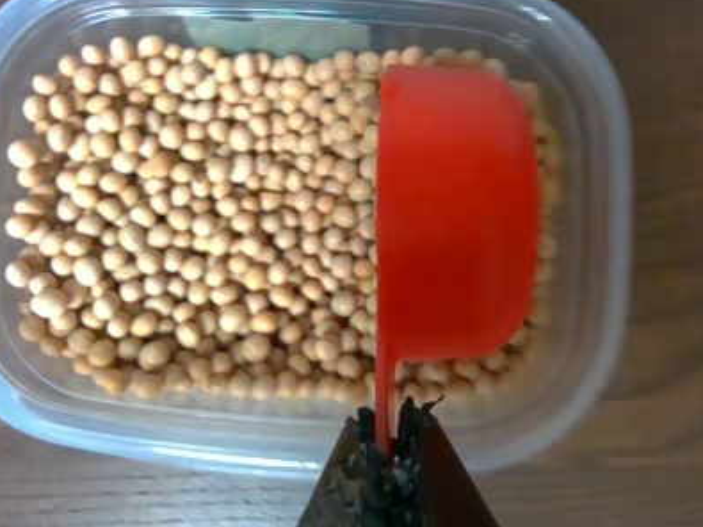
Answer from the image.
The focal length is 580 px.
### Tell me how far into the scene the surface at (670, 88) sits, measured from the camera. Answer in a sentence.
The surface at (670, 88) sits about 0.203 m away.

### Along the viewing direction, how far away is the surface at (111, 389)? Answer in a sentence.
I'd estimate 0.145 m.

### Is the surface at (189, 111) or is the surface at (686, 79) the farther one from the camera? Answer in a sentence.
The surface at (686, 79) is the farther one.

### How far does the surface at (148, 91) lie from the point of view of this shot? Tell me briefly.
Roughly 0.155 m.

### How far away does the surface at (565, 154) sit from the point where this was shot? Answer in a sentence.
Its depth is about 0.142 m.

